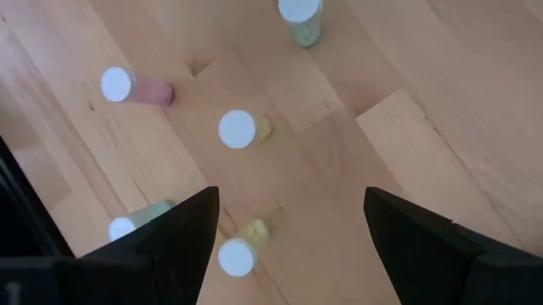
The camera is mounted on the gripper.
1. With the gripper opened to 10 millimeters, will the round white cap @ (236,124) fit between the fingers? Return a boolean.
false
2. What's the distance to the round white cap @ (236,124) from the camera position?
Roughly 18.5 centimeters.
